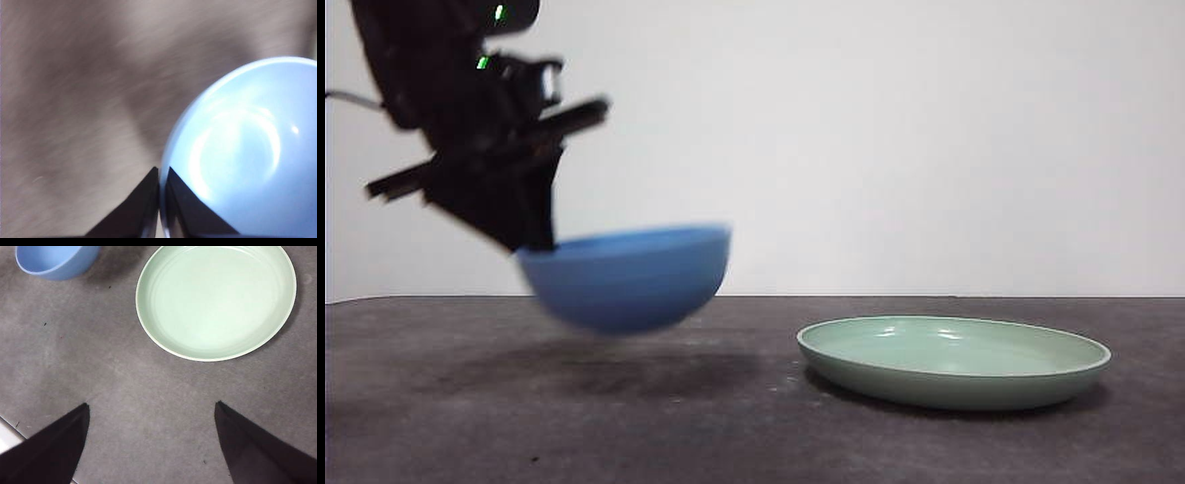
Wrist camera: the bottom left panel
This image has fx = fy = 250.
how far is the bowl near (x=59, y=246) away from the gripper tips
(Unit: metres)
0.404
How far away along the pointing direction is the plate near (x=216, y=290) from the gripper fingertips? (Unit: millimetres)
244
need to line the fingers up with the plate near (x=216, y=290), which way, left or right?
right
